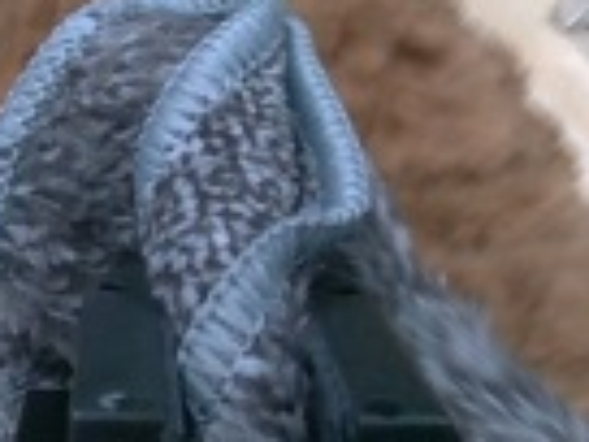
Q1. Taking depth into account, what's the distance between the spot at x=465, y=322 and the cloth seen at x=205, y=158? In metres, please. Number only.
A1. 0.039

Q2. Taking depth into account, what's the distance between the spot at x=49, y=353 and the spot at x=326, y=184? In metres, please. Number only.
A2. 0.039

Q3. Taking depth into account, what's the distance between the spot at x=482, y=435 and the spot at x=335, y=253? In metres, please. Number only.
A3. 0.026

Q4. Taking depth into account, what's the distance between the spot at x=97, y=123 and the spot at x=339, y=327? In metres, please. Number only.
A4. 0.051

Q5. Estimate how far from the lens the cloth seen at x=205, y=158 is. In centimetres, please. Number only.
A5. 10.8

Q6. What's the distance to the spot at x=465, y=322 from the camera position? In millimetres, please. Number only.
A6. 122

